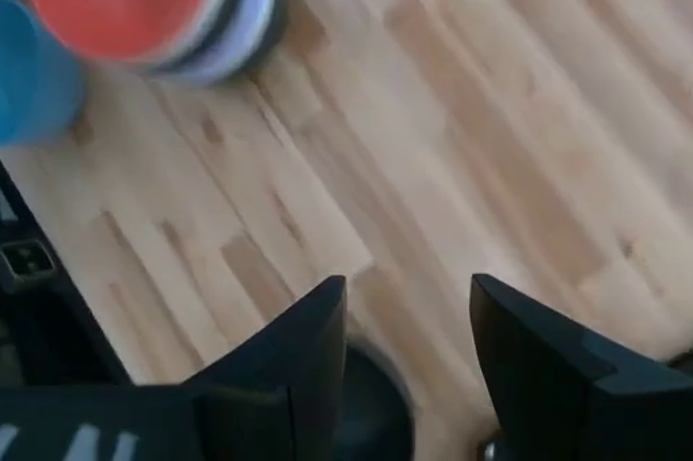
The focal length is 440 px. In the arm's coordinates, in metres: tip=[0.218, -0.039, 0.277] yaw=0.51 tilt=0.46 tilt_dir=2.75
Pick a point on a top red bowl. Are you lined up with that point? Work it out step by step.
Top red bowl: at (129, 18)
Spot straight below the gripper: (481, 235)
Error right in the image ≈ -0.224 m
Error up in the image ≈ 0.153 m
Image right, in the arm's axes = (cos(yaw), sin(yaw)) = (cos(0.51), sin(0.51)) = (0.873, 0.488)
Image up, in the arm's axes = (-sin(yaw), cos(yaw)) = (-0.488, 0.873)
Move = error right * image right + error up * image up = -0.224 * (0.873, 0.488) + 0.153 * (-0.488, 0.873) = (-0.270, 0.024) m
Target = tip + move = (0.218, -0.039) + (-0.270, 0.024) = (-0.052, -0.015) m
Length of the move = sqrt((-0.270)^2 + 0.024^2) = 0.271 m
Lined up (within 0.02 m)? 0.271 >= 0.02, so no
